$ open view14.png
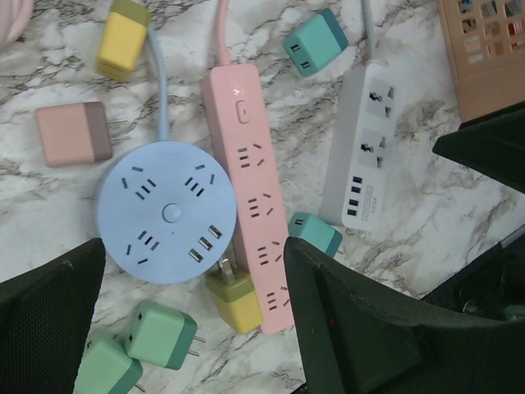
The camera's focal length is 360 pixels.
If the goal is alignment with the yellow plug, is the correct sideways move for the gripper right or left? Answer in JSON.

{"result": "left"}

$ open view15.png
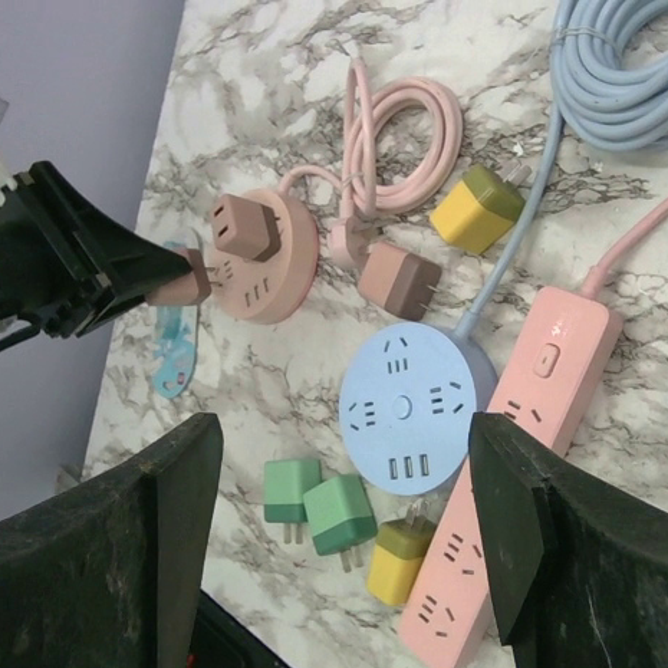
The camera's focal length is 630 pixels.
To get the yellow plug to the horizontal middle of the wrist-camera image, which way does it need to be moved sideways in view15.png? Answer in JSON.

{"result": "left"}

